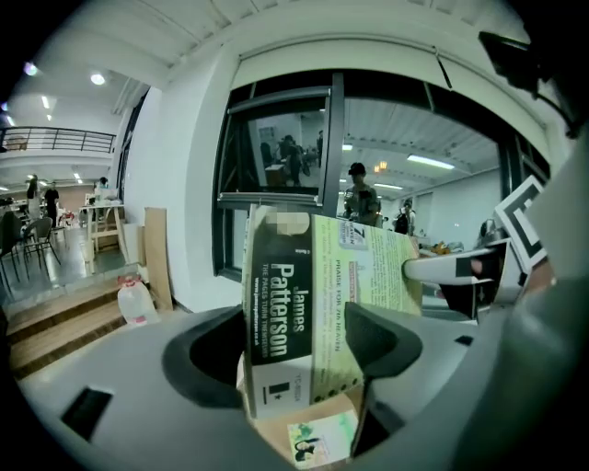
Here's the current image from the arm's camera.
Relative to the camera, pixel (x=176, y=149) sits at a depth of 0.75 meters.
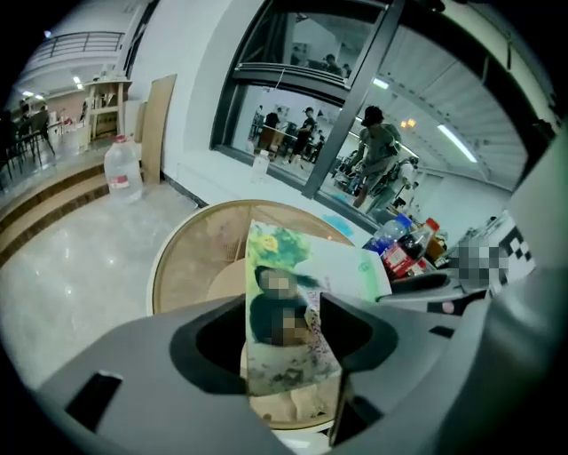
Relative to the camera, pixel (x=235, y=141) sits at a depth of 1.10 meters.
